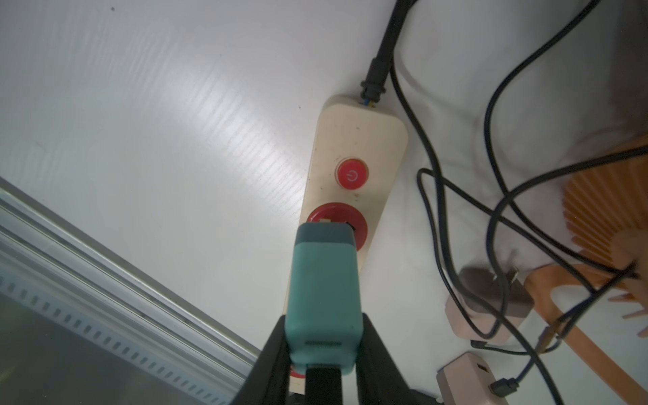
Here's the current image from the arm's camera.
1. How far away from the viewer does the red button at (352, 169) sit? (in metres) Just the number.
0.115
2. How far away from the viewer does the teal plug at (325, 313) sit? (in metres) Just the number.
0.070
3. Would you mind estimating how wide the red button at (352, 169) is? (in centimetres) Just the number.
1.6
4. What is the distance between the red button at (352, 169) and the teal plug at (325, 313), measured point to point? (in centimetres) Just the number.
6.6
